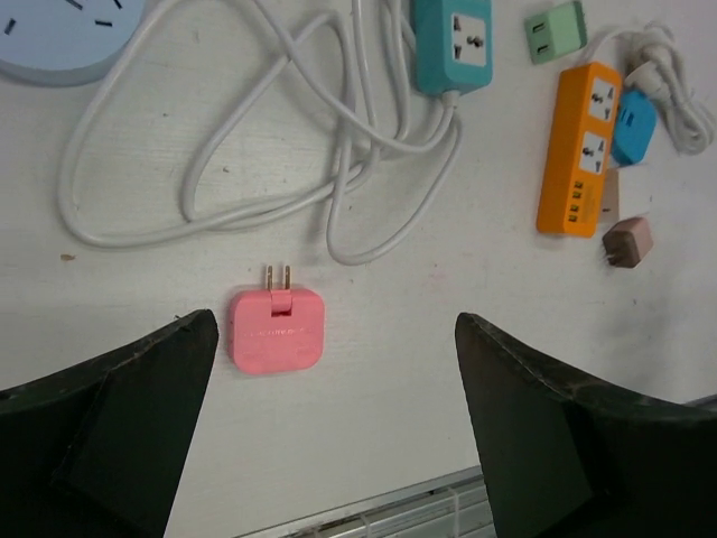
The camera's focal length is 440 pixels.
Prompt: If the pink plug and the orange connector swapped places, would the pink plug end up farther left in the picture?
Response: no

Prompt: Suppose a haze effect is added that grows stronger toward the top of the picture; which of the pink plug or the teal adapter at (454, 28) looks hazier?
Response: the teal adapter

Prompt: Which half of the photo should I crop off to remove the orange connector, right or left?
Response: right

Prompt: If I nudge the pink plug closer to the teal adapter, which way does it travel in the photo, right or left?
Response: right

